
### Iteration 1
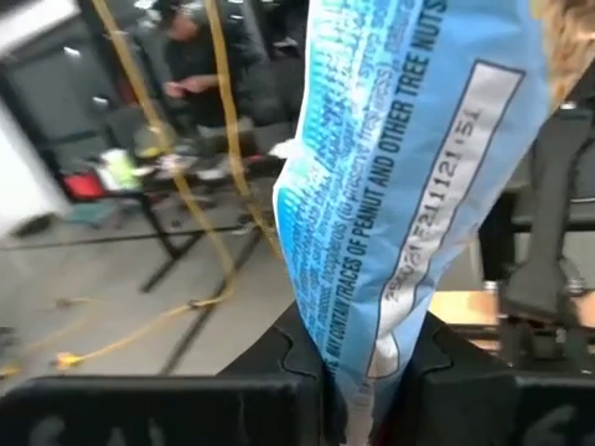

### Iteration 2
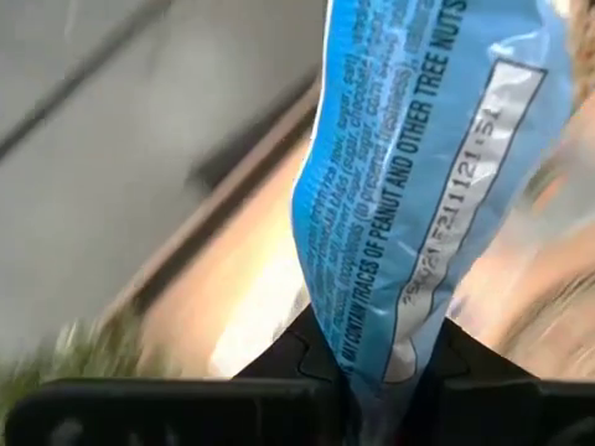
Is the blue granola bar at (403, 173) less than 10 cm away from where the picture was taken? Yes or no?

yes

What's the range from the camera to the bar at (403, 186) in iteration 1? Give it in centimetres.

6 cm

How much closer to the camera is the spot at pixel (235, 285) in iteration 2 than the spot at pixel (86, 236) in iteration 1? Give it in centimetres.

360 cm

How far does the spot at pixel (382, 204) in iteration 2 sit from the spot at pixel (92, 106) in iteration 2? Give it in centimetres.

179 cm

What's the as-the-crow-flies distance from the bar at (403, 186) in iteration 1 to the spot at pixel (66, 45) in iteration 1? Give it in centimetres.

470 cm

